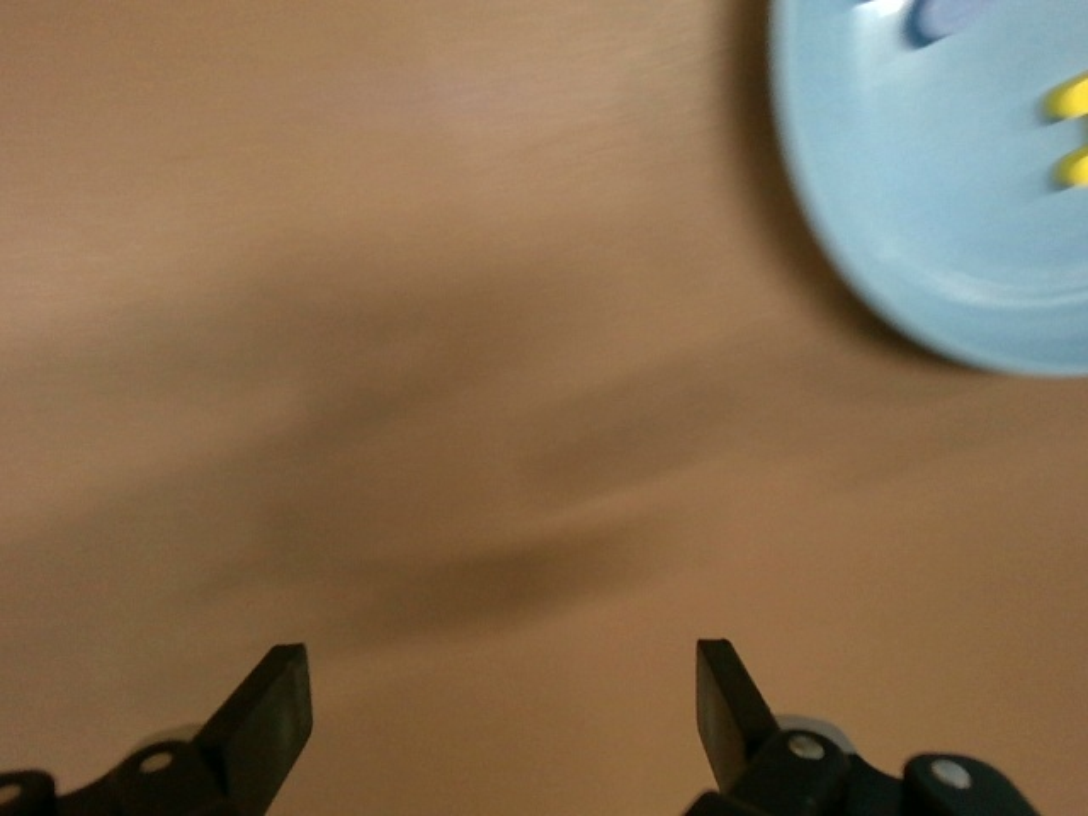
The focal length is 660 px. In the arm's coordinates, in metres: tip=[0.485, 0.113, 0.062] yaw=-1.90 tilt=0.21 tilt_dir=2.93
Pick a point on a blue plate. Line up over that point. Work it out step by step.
Blue plate: pixel (923, 148)
Spot straight below the gripper: (509, 518)
Gap right in the image ≈ 0.125 m
Gap up in the image ≈ 0.119 m
Image right, in the arm's axes = (cos(yaw), sin(yaw)) = (cos(-1.90), sin(-1.90)) = (-0.323, -0.946)
Image up, in the arm's axes = (-sin(yaw), cos(yaw)) = (0.946, -0.323)
Move = gap right × image right + gap up × image up = 0.125 × (-0.323, -0.946) + 0.119 × (0.946, -0.323) = (0.072, -0.157) m
Goal = tip + move = (0.485, 0.113) + (0.072, -0.157) = (0.557, -0.044) m
Distance to move = √(0.072² + (-0.157)²) = 0.173 m
Lined up to begin with (within 0.02 m)? 0.173 ≥ 0.02, so no
